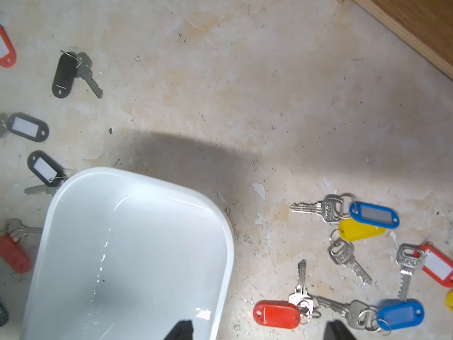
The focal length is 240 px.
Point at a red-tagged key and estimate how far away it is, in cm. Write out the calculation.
Position in the image: (273, 313)
Opposite edges: (253, 310), (300, 316)
Apparent span = √((300 - 253)² + (316 - 310)²) = 47 px
True span ≈ 4.9 cm
Depth = focal length · true span / apparent span = 240 · 4.9 / 47 = 25.0 cm
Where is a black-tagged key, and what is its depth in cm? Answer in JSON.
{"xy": [45, 167], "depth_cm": 27.4}
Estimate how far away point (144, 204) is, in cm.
26.2
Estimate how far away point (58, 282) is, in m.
0.22
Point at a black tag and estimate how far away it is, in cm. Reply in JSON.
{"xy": [68, 63], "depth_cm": 27.2}
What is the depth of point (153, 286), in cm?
26.2
